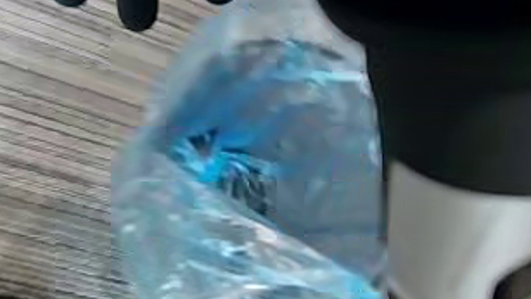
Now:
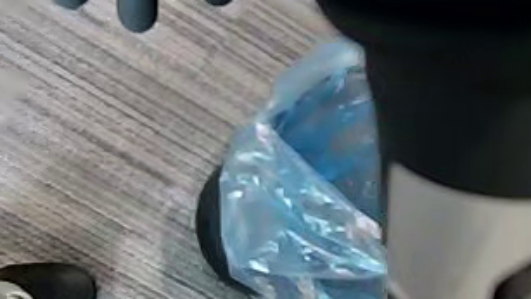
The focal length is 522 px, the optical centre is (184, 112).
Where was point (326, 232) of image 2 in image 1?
[228, 251]
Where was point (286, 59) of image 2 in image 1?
[188, 24]
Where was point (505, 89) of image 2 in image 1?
on the gripper
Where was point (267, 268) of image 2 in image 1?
out of view
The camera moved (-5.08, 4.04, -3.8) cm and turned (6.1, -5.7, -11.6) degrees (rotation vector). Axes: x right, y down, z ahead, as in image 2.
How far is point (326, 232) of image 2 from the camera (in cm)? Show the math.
In image 1: (228, 251)
Lens distortion: small
Without the rotation = (228, 251) rotated by (-6.1, 5.7, 11.6) degrees = (247, 326)
Disparity in y = 326 - 232 = 94 px
Pixels from centre = 326 - 112 = 214 px
Depth = (focal length * move down - pixels from centre * move ahead) / disparity = (522 * 4.04 - 214 * (-3.8)) / 94 = (2108.88 - (-813.2)) / 94 = 2922.08 / 94 = 31.1 cm
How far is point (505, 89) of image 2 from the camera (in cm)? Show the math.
In image 1: it moves with the camera, so can't triangulate
Depth ~ 4.8 cm
